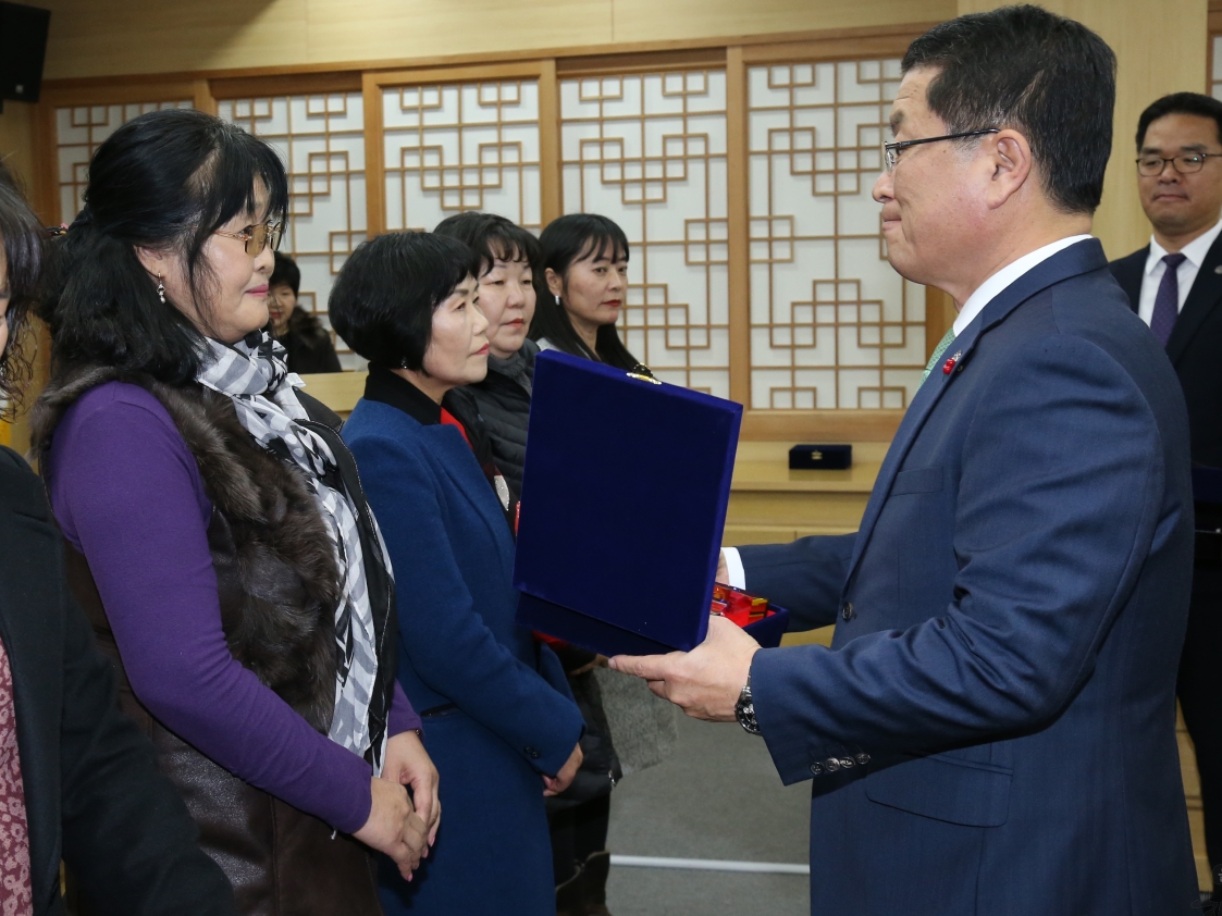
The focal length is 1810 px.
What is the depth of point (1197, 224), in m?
3.051
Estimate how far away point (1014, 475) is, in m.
1.628
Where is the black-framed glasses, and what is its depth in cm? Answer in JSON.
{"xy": [930, 139], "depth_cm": 176.2}
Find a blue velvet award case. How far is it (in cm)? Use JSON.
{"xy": [622, 509], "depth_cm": 173.4}
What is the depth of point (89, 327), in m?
1.883
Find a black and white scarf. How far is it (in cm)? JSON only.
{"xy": [315, 459], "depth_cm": 197.4}
